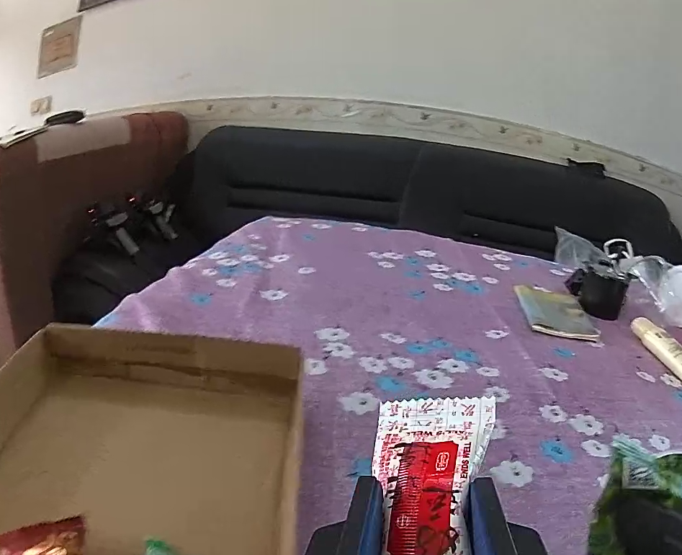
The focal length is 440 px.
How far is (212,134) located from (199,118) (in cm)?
22.7

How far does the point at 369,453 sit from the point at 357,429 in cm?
2.3

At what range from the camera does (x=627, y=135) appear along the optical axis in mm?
1432

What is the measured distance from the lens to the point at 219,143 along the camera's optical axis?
1.587m

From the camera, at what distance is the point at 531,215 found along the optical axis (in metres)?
1.395

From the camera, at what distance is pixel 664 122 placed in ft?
4.480

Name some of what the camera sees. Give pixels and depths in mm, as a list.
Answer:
- open cardboard box [154,367]: 285 mm
- dark sofa [428,187]: 1441 mm

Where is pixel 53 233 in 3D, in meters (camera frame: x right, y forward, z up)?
(-0.848, 1.105, 0.175)

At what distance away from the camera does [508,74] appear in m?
1.483

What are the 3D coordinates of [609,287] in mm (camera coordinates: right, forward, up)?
(316, 459, 0)

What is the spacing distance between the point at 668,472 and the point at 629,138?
1775 mm

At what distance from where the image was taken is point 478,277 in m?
0.542

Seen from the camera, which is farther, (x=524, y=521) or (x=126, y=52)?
(x=126, y=52)

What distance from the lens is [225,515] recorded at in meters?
0.196

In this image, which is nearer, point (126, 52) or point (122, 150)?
point (122, 150)

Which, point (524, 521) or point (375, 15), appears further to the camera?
point (375, 15)

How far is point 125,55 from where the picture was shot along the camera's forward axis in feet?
5.668

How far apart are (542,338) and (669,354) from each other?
146 millimetres
